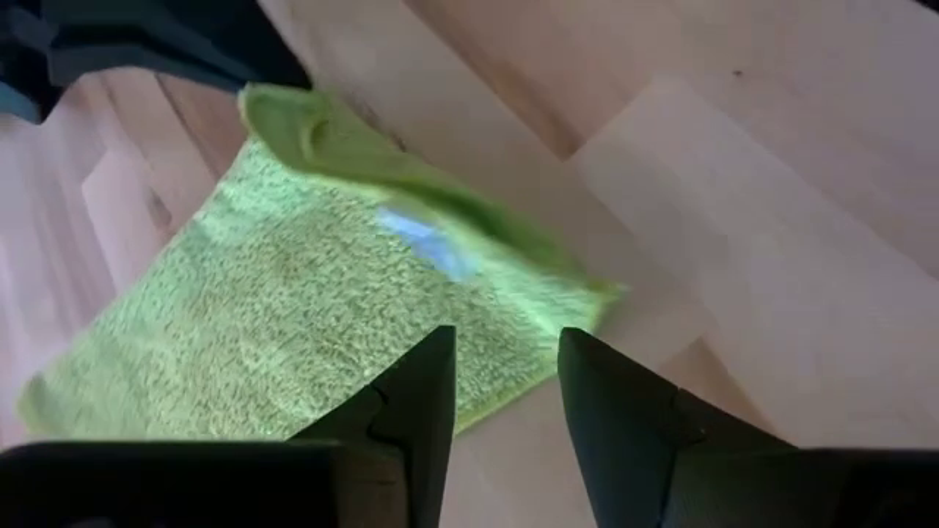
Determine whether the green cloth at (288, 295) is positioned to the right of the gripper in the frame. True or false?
false

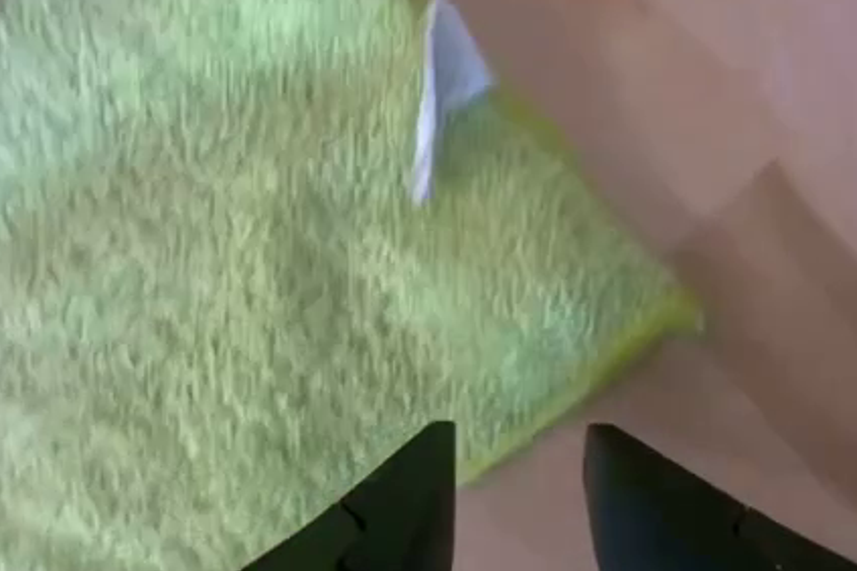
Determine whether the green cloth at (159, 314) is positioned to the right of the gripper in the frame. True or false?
false

